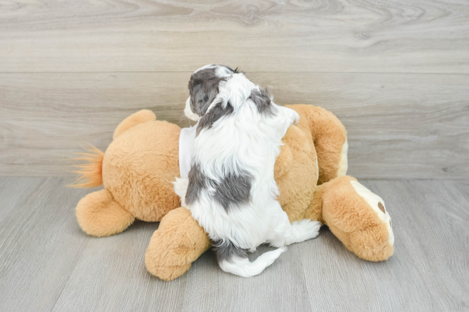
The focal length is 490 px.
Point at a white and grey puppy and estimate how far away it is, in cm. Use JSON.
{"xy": [238, 169], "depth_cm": 62.2}
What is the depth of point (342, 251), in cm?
69.9
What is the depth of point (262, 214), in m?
0.643
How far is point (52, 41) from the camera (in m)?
0.779
